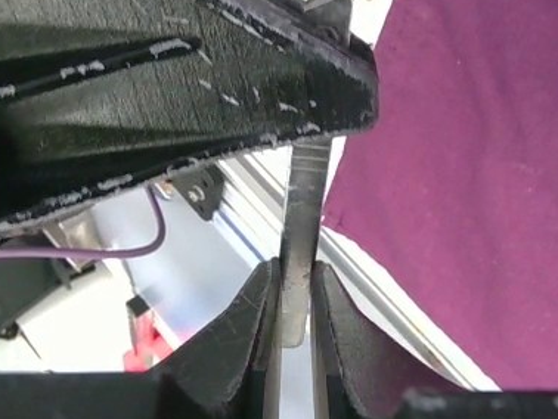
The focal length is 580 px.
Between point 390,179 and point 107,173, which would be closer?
point 107,173

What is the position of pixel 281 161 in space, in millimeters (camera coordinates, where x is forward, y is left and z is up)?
(360, -2, 30)

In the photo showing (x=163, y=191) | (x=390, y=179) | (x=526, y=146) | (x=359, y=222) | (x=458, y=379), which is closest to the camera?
(x=458, y=379)

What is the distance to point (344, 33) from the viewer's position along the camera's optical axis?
0.104m

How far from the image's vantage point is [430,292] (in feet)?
1.001

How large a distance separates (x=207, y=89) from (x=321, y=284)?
49mm

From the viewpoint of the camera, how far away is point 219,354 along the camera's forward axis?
87mm

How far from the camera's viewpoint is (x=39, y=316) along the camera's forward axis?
218.9 centimetres

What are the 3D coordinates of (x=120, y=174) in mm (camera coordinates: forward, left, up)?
(109, 29, 6)

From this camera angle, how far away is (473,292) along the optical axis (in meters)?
0.278

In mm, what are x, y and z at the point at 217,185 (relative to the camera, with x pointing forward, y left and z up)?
(441, 46, 18)

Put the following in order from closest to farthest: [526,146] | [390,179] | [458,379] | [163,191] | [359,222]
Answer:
1. [458,379]
2. [526,146]
3. [390,179]
4. [359,222]
5. [163,191]

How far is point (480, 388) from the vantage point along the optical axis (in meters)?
0.070

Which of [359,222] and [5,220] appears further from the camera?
[359,222]

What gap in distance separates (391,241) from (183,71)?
0.223 m

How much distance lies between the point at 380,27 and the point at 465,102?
0.161 feet

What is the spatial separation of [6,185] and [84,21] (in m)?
0.036

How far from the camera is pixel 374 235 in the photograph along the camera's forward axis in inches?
12.34

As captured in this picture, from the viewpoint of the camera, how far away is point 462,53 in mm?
207

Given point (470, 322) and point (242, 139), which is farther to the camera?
point (470, 322)

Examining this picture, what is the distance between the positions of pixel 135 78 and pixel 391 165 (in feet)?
0.622

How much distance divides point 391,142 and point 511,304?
9.2 cm

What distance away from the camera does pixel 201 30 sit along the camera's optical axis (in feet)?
0.307
